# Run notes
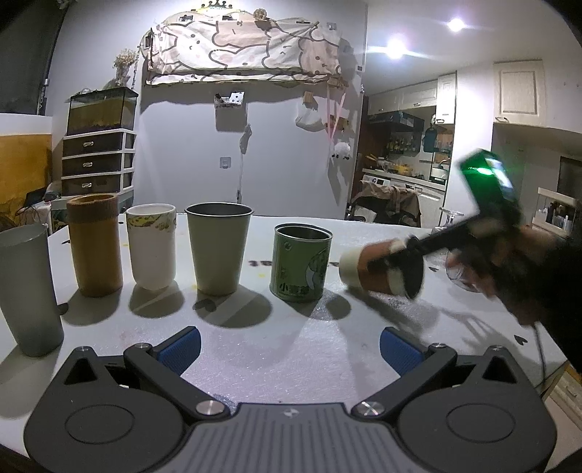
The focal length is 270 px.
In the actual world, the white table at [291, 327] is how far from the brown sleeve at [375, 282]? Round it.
roughly 12 centimeters

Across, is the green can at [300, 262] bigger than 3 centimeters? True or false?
true

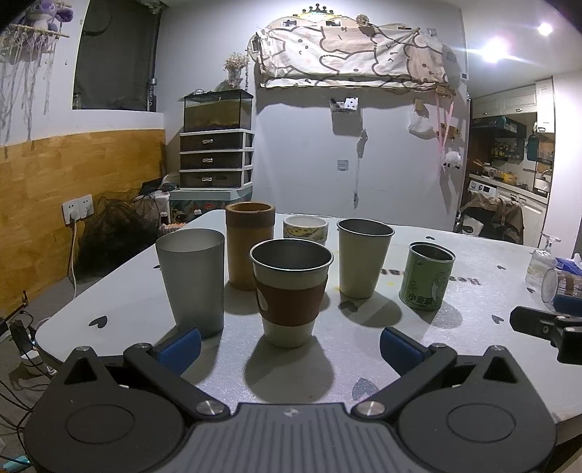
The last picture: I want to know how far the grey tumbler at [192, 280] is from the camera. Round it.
roughly 26 centimeters

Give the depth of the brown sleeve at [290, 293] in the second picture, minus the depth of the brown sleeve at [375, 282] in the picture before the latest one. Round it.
-7 centimeters

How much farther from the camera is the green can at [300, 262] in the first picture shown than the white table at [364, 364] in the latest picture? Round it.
5 centimeters

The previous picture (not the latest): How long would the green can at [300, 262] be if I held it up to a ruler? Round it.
roughly 11 centimeters

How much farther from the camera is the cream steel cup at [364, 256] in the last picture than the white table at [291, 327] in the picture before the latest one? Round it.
7 centimeters

